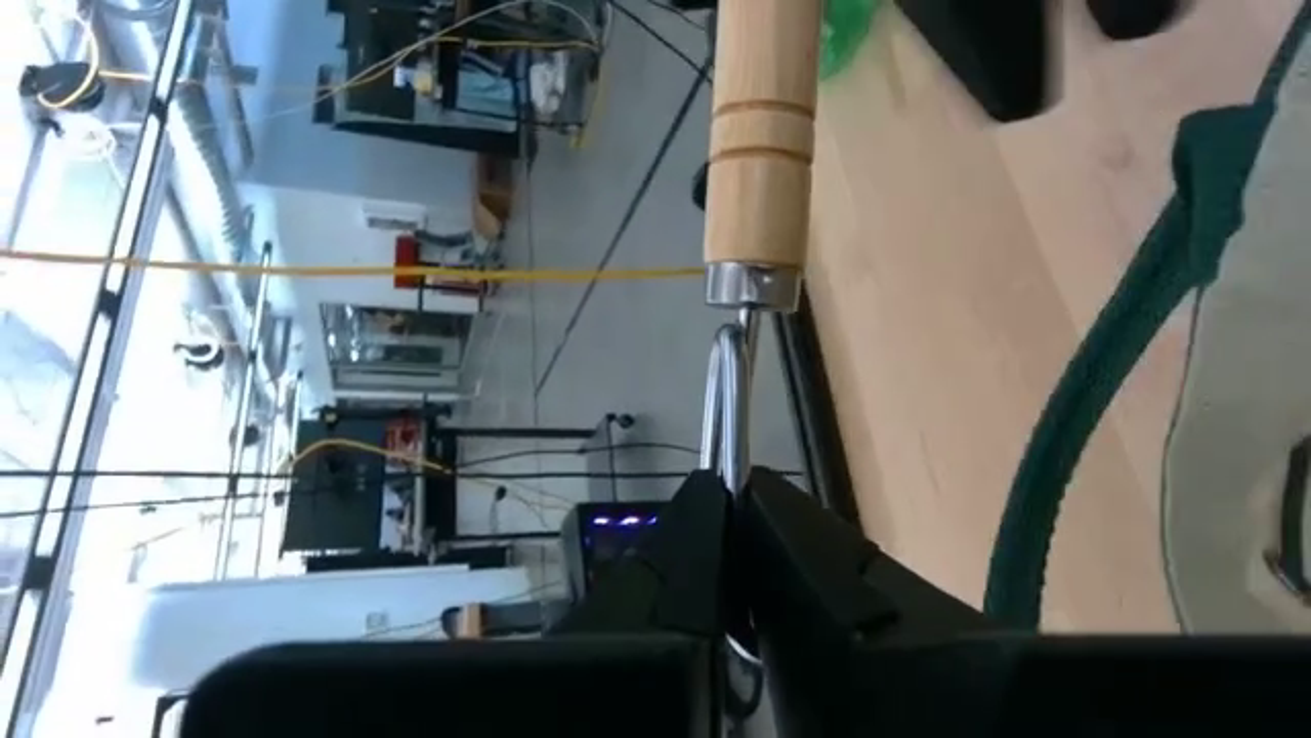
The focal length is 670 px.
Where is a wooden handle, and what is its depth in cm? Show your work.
Pixel: (767, 62)
Opposite edges: (711, 128), (811, 134)
Size in the image = sqrt((811 - 711)**2 + (134 - 128)**2) = 100 px
True size ~ 1.5 cm
Distance from the camera = focal length * true size / size in the image = 670 * 1.5 / 100 = 10.1 cm
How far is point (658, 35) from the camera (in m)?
3.208
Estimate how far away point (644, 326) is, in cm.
316.9
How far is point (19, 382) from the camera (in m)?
3.502
